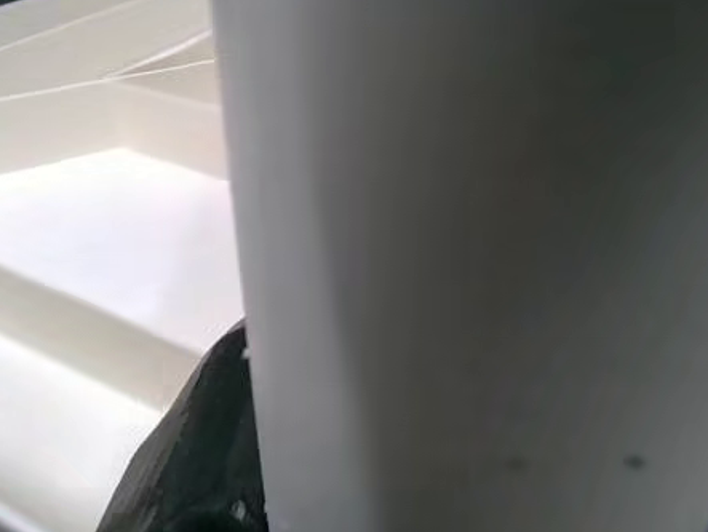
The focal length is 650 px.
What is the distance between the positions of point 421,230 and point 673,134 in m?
0.020

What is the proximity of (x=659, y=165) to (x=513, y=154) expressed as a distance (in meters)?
0.011

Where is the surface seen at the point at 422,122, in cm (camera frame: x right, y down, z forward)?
(0.5, -1.1, 4.9)

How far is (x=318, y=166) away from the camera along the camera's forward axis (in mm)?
54

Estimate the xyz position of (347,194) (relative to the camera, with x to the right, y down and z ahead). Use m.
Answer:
(-0.001, -0.006, 0.053)

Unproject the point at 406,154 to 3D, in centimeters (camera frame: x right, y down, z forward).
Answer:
(0.4, -0.9, 5.0)

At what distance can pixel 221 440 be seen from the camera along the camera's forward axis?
64 millimetres

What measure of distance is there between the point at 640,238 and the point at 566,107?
1.3 centimetres

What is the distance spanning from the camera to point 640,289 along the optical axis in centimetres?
5.3

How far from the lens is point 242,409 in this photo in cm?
6.7

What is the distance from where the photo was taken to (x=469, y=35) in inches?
1.78

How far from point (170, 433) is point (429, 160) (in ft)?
0.130

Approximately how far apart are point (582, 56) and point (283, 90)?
0.023m

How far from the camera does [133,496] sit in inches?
2.47

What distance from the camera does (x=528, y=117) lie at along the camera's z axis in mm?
47

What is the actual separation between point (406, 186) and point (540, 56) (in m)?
0.014

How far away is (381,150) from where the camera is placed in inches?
2.00

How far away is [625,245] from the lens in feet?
0.166
